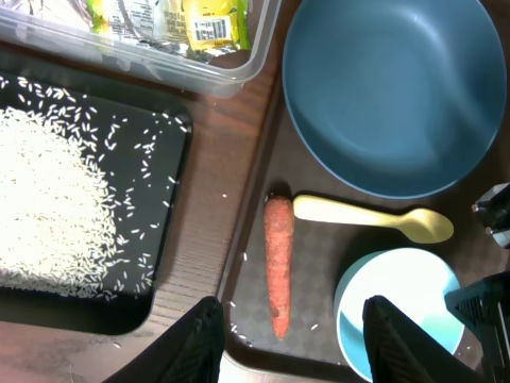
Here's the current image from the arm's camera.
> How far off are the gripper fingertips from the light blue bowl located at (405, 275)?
25.0 cm
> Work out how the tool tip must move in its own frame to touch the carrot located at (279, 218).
0.8 cm to the left, 7.5 cm down, 18.0 cm forward
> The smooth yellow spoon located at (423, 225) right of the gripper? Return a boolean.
true
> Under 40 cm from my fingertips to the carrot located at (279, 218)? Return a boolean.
true
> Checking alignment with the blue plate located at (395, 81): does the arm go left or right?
right
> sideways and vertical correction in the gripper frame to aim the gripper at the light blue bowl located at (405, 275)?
10.6 cm to the right, 13.6 cm down
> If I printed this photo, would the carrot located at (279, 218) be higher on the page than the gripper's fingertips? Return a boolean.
true
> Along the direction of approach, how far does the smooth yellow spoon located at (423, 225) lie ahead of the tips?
21.4 cm
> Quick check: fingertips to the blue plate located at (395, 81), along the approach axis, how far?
27.7 cm
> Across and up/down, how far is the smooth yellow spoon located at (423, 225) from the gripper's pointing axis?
12.8 cm to the right, 10.3 cm down
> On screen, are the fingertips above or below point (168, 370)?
above
